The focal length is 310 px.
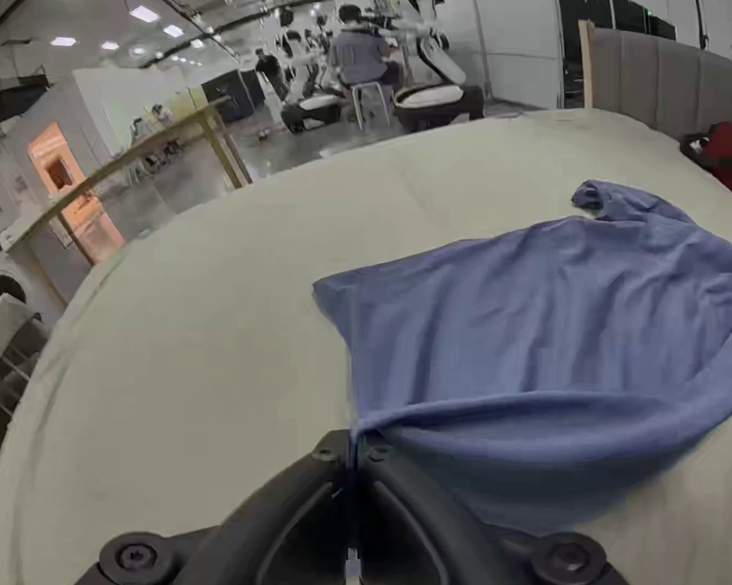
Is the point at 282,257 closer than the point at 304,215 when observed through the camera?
Yes

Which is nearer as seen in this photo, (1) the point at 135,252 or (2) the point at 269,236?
(2) the point at 269,236

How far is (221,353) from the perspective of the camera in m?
0.358

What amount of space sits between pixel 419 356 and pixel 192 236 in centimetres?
64.7

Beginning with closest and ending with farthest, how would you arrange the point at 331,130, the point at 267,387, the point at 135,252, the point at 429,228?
the point at 267,387 < the point at 429,228 < the point at 135,252 < the point at 331,130

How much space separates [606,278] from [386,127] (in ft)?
9.172

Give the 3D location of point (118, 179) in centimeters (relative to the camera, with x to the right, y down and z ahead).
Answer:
(-510.1, -241.7, 471.3)

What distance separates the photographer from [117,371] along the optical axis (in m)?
0.374

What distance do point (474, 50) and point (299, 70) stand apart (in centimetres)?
194.1

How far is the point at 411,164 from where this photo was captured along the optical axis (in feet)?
2.219

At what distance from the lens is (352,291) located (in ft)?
1.237

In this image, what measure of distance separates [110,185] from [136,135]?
4.589 ft

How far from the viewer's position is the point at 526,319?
291mm

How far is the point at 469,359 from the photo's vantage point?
0.909 ft

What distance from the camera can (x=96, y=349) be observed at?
0.431m

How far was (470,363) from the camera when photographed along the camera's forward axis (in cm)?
27.4

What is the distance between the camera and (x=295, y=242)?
51.8 centimetres

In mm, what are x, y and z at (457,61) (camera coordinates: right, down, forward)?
(1113, -2740, 2868)

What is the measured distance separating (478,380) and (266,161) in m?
3.047

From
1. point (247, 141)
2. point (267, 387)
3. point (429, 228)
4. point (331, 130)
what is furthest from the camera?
point (247, 141)

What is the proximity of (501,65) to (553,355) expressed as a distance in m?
3.351

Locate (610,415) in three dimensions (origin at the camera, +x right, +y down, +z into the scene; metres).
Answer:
(0.181, 0.089, 0.167)

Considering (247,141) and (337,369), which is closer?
(337,369)
